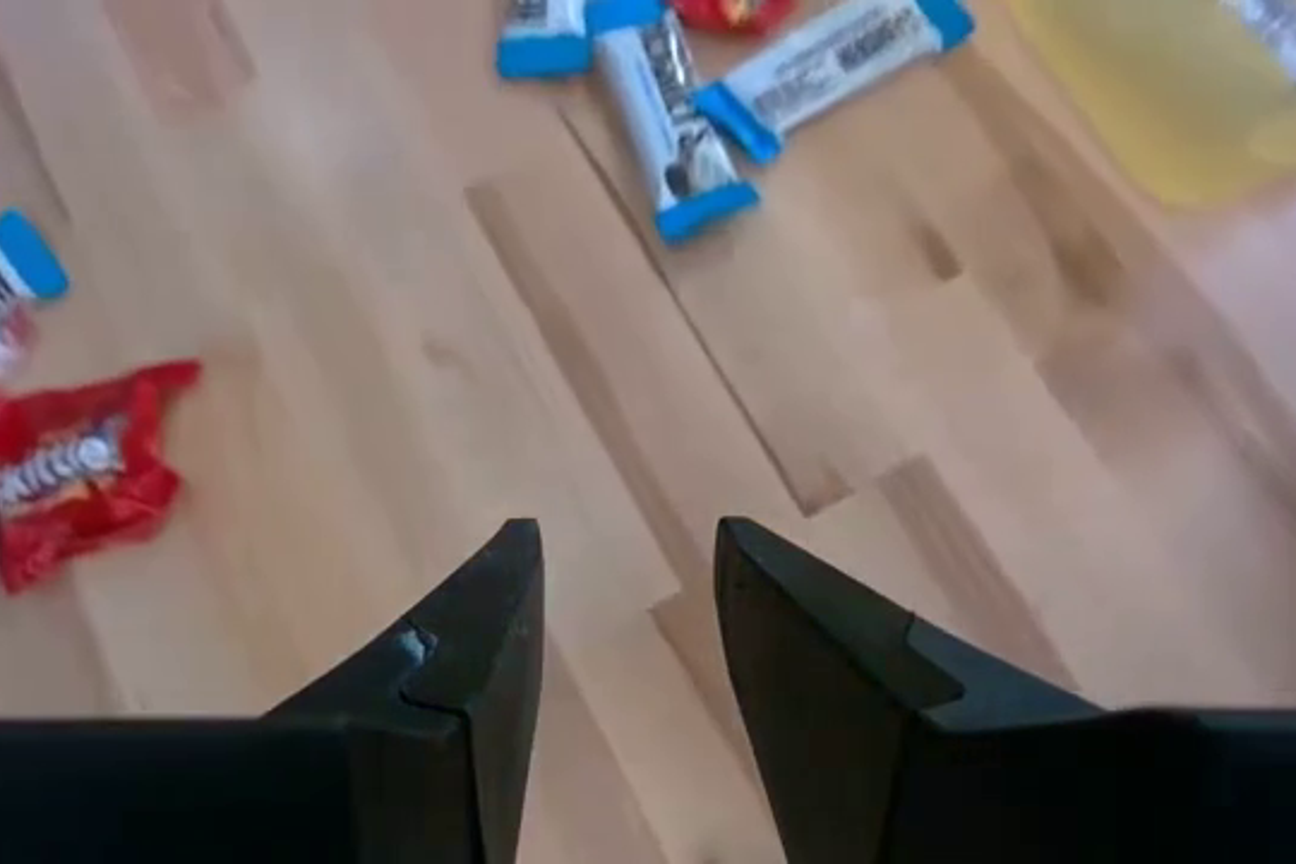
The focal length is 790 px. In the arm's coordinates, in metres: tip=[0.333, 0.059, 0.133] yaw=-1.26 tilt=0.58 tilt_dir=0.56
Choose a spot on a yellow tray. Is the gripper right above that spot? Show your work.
Yellow tray: pixel (1210, 128)
Where the gripper would land: (674, 571)
Gap right in the picture ≈ 0.172 m
Gap up in the picture ≈ 0.139 m
Picture right, in the arm's axes = (cos(yaw), sin(yaw)) = (cos(-1.26), sin(-1.26)) = (0.306, -0.952)
Picture up, in the arm's axes = (-sin(yaw), cos(yaw)) = (0.952, 0.306)
Move = gap right × picture right + gap up × picture up = 0.172 × (0.306, -0.952) + 0.139 × (0.952, 0.306) = (0.185, -0.121) m
New position = tip + move = (0.333, 0.059) + (0.185, -0.121) = (0.518, -0.062) m
Distance to move = √(0.185² + (-0.121)²) = 0.221 m
Lined up (within 0.02 m)? 0.221 ≥ 0.02, so no
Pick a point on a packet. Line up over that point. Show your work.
Packet: pixel (870, 37)
Where the gripper would land: (674, 571)
Gap right in the picture ≈ 0.068 m
Gap up in the picture ≈ 0.176 m
Picture right, in the arm's axes = (cos(yaw), sin(yaw)) = (cos(-1.26), sin(-1.26)) = (0.306, -0.952)
Picture up, in the arm's axes = (-sin(yaw), cos(yaw)) = (0.952, 0.306)
Move = gap right × picture right + gap up × picture up = 0.068 × (0.306, -0.952) + 0.176 × (0.952, 0.306) = (0.188, -0.011) m
New position = tip + move = (0.333, 0.059) + (0.188, -0.011) = (0.521, 0.048) m
Distance to move = √(0.188² + (-0.011)²) = 0.188 m
Lined up before moving (within 0.02 m)? 0.188 ≥ 0.02, so no
